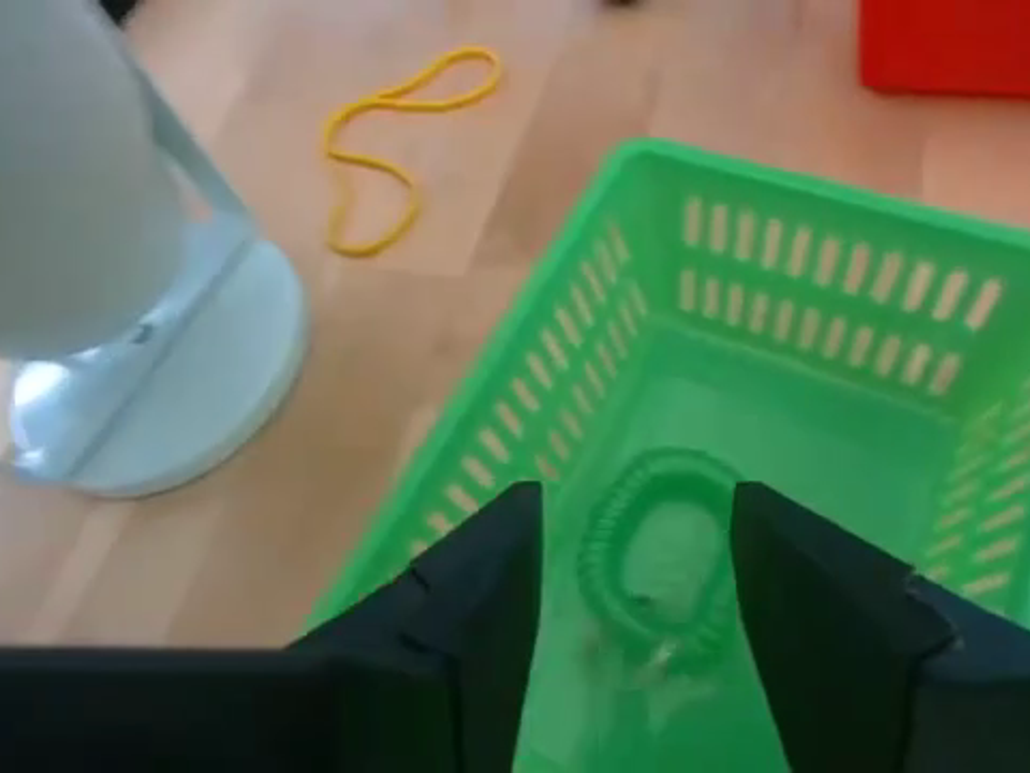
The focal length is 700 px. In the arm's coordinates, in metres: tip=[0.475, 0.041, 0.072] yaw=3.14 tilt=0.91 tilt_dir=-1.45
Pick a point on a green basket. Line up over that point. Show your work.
Green basket: pixel (994, 323)
Spot straight below the gripper: (658, 616)
Offset right in the picture ~ 0.081 m
Offset up in the picture ~ 0.053 m
Picture right, in the arm's axes = (cos(yaw), sin(yaw)) = (cos(3.14), sin(3.14)) = (-1.000, 0.002)
Picture up, in the arm's axes = (-sin(yaw), cos(yaw)) = (-0.002, -1.000)
Move = offset right * picture right + offset up * picture up = 0.081 * (-1.000, 0.002) + 0.053 * (-0.002, -1.000) = (-0.081, -0.053) m
Goal = tip + move = (0.475, 0.041) + (-0.081, -0.053) = (0.394, -0.012) m
Length of the move = sqrt((-0.081)**2 + (-0.053)**2) = 0.097 m
Lined up already (within 0.02 m)? 0.097 >= 0.02, so no
